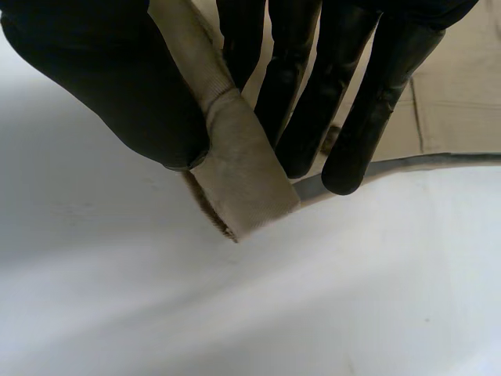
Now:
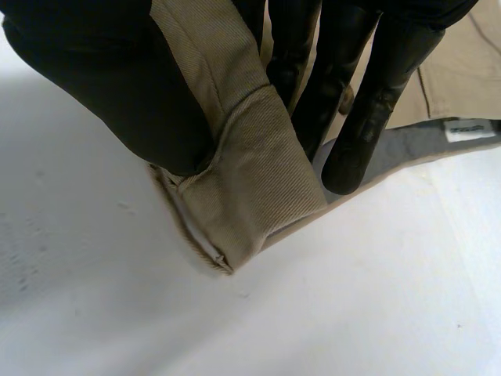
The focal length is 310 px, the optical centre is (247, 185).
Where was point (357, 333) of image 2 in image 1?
[327, 307]
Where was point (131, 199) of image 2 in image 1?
[154, 176]
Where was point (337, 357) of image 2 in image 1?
[306, 322]
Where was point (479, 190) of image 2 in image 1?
[478, 201]
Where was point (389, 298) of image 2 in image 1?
[363, 283]
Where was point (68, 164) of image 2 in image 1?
[110, 145]
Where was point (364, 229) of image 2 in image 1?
[349, 223]
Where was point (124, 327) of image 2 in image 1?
[140, 269]
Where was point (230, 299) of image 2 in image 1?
[222, 262]
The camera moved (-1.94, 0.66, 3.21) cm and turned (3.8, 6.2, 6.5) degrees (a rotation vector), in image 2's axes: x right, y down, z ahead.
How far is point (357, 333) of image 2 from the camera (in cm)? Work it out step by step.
In image 1: (327, 307)
Lens distortion: small
With the camera's turn undone = (327, 307) rotated by (-3.8, -6.2, -6.5) degrees = (308, 320)
Disparity in x = 308 - 357 = -49 px
Pixels from centre = 308 - 247 = 61 px
Depth = (focal length · move right - pixels from centre · move ahead) / disparity = (310 · (-1.94) - 61 · 3.21) / (-49) = (-601.4 - 195.81) / (-49) = -797.21 / (-49) = 16.3 cm
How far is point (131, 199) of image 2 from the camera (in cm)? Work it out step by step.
In image 1: (154, 176)
Lens distortion: small
With the camera's turn undone = (154, 176) rotated by (-3.8, -6.2, -6.5) degrees = (117, 210)
Disparity in x = 117 - 131 = -14 px
Pixels from centre = 117 - 247 = -130 px
Depth = (focal length · move right - pixels from centre · move ahead) / disparity = (310 · (-1.94) - (-130) · 3.21) / (-14) = (-601.4 - (-417.3)) / (-14) = -184.1 / (-14) = 13.2 cm
